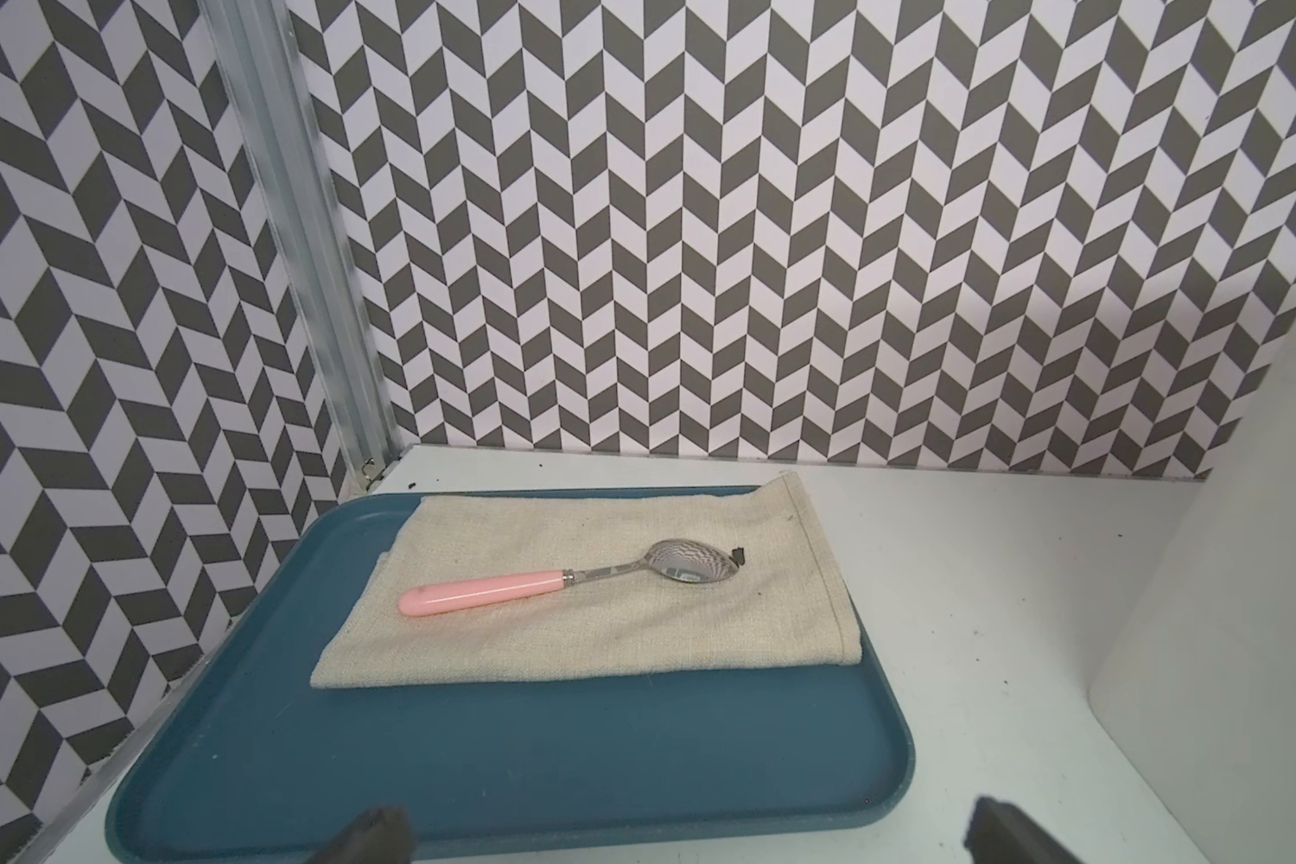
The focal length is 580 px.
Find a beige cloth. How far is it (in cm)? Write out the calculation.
Pixel: (640, 622)
Edge pixels: (364, 593), (837, 568)
Apparent span = sqrt((837 - 364)**2 + (593 - 568)**2) = 474 px
Real span ~ 26.4 cm
Distance from the camera = focal length * real span / apparent span = 580 * 26.4 / 474 = 32.3 cm
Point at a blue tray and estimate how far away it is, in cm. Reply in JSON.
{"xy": [680, 756], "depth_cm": 25.0}
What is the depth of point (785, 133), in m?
0.396
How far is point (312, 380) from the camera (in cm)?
45.1
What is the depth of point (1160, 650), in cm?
23.6
